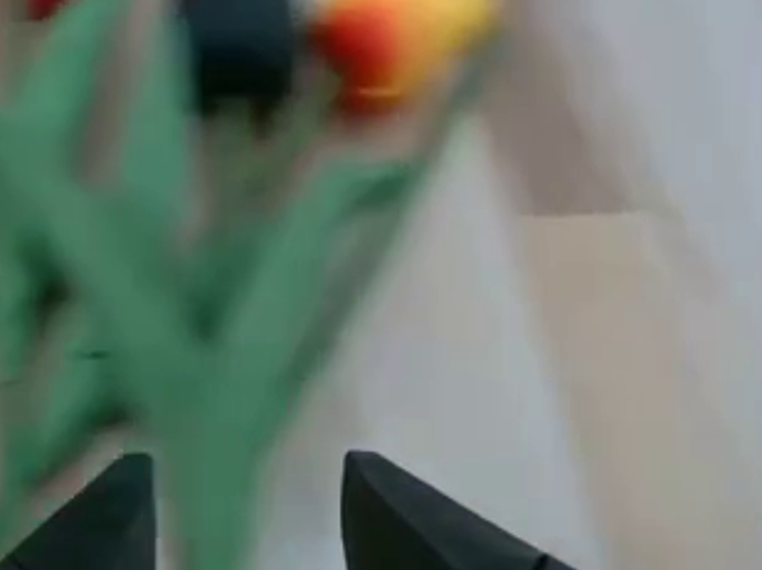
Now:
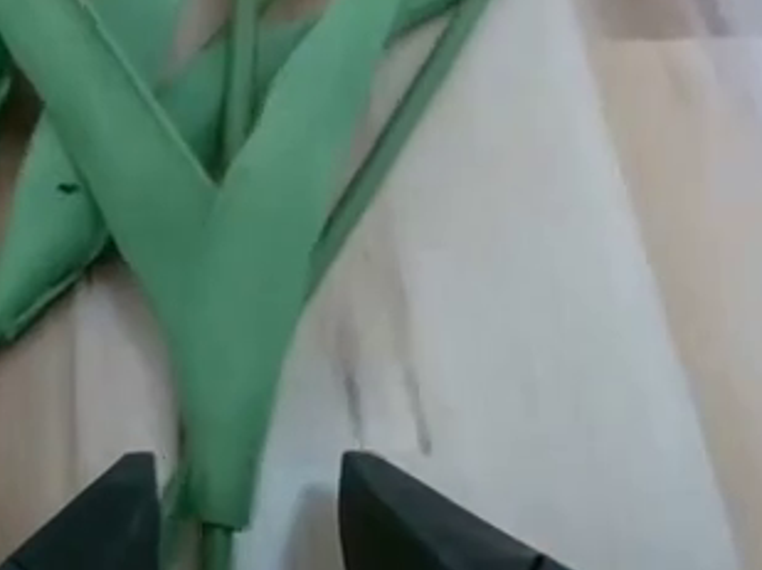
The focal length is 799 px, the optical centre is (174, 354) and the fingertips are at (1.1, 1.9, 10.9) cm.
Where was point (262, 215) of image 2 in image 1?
[245, 365]
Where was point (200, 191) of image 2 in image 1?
[195, 348]
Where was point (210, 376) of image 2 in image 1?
[204, 500]
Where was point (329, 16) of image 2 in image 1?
[295, 206]
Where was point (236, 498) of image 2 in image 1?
out of view
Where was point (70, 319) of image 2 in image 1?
[91, 463]
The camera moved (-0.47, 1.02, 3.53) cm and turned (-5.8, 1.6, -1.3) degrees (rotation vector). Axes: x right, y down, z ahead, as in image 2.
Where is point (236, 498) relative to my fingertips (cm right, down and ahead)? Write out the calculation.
Match in image 1: out of view, so can't triangulate
Estimated depth ≈ 11.0 cm
Right of the camera = (x - centre x) × depth / focal length = (236 - 174) × 11.0 / 799 = 0.9 cm
Down from the camera = (y - centre y) × depth / focal length = (498 - 354) × 11.0 / 799 = 2.0 cm
Offset = (right, down, depth) - fingertips = (0.9, 2.0, 11.0) - (1.1, 1.9, 10.9) = (-0.2, 0.1, 0.1) cm
Between the fingers? yes
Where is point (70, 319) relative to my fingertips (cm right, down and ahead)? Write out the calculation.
Match in image 1: (91, 463)
Lens distortion: small
With the camera's turn undone = (91, 463) rotated by (5.8, -1.6, 1.3) degrees = (68, 380)
Shift in y = 380 - 319 = 61 px
Pixels from centre = 380 - 354 = 26 px
Depth = (focal length × move down - pixels from centre × move ahead) / shift = (799 × 1.02 - 26 × 3.53) / 61 = (814.98 - 91.78) / 61 = 723.2 / 61 = 11.9 cm
Right of the camera = (x - centre x) × depth / focal length = (70 - 174) × 11.9 / 799 = -1.5 cm
Down from the camera = (y - centre y) × depth / focal length = (319 - 354) × 11.9 / 799 = -0.5 cm
Offset = (right, down, depth) - fingertips = (-1.5, -0.5, 11.9) - (1.1, 1.9, 10.9) = (-2.6, -2.4, 1.0) cm
Between the fingers? no
